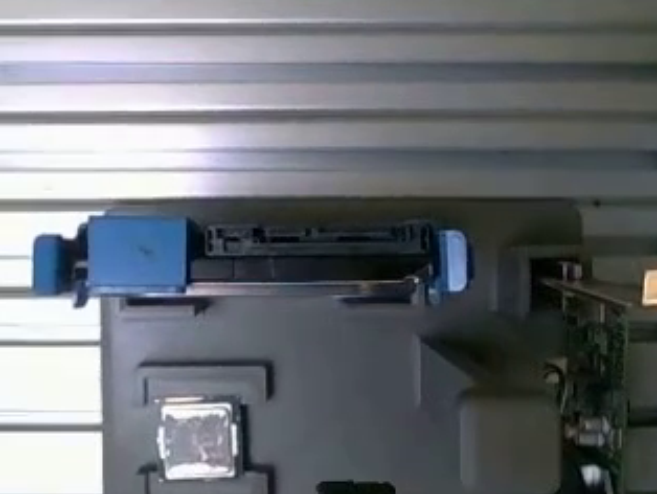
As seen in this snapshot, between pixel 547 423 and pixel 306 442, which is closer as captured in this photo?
pixel 547 423

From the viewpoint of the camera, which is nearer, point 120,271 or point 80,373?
point 120,271

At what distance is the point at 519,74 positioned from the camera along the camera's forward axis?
0.379 m

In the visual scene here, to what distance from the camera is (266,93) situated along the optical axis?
1.228 feet

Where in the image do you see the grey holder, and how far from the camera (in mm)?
(337, 363), 369 mm

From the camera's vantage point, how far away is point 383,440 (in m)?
0.370

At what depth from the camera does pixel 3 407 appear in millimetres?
371

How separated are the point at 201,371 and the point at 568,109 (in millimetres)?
202

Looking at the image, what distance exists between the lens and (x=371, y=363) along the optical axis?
37.0 centimetres

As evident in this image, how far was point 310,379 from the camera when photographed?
1.211ft

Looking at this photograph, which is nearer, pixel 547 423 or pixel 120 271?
pixel 120 271

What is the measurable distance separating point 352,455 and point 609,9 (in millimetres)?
233

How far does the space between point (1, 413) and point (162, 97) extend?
16.3cm

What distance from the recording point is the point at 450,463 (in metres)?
0.372

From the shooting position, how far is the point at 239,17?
37.3cm

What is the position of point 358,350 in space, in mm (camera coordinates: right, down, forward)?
(13, 46, 370)

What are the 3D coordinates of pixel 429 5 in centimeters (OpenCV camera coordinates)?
(4.6, -10.9, 37.7)

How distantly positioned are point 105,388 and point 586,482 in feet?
0.676
